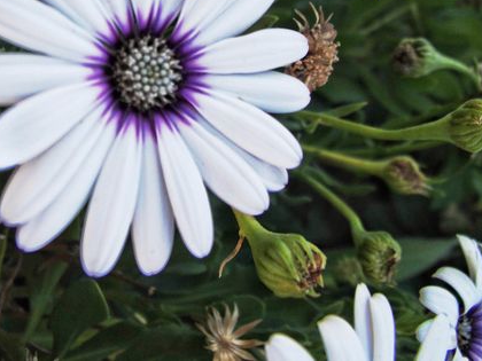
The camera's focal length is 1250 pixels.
Any idea how wide the green flower bud at [284, 259] is (cm)? Roughly is fine. Just the number. 1
Estimate the flower center disc at [146, 73]'s real width, not how big it looks in the image. Answer in cm. Roughly is fine. Just the number. 1
